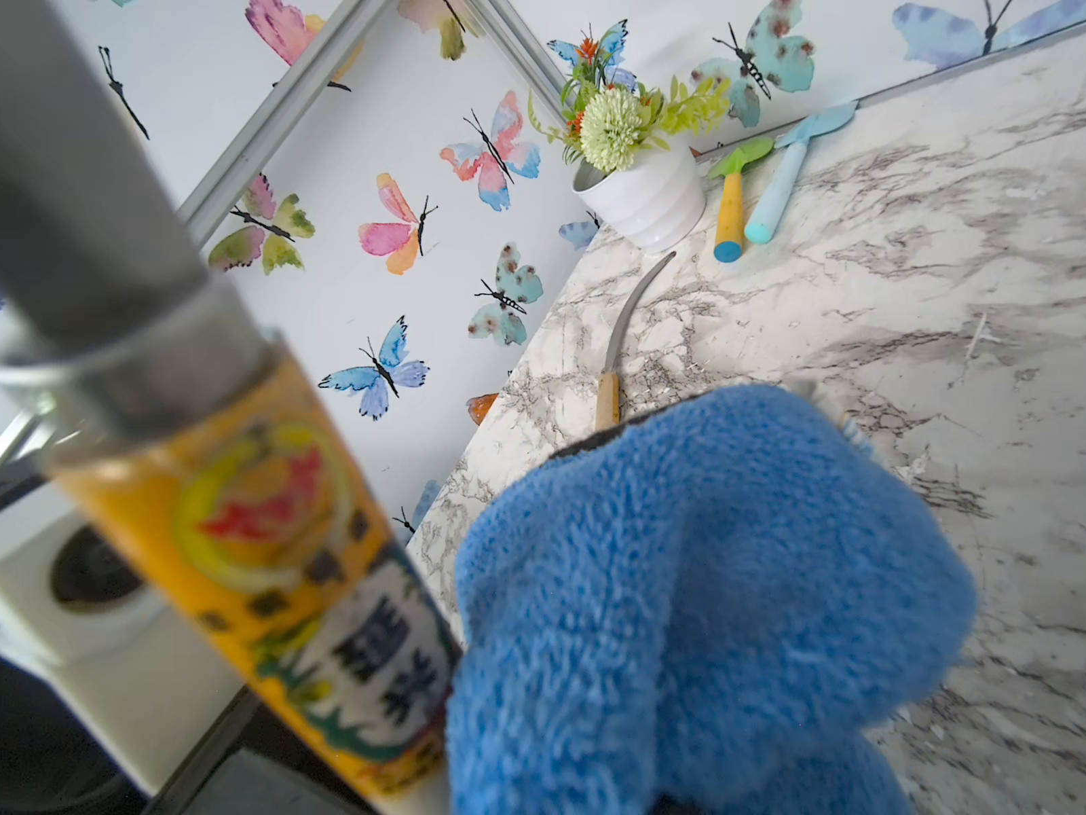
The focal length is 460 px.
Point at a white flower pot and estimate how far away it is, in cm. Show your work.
Pixel: (650, 199)
Edges: (595, 212), (702, 187)
Span in pixels = √((702 − 595)² + (212 − 187)²) = 110 px
True span ≈ 12.0 cm
Distance = focal length × true span / span in pixels = 460 × 12.0 / 110 = 50.2 cm
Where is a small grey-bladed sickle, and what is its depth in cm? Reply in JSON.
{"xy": [627, 310], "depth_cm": 52.6}
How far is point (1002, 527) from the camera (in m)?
0.21
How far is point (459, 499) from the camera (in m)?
0.59
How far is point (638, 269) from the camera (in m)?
0.56
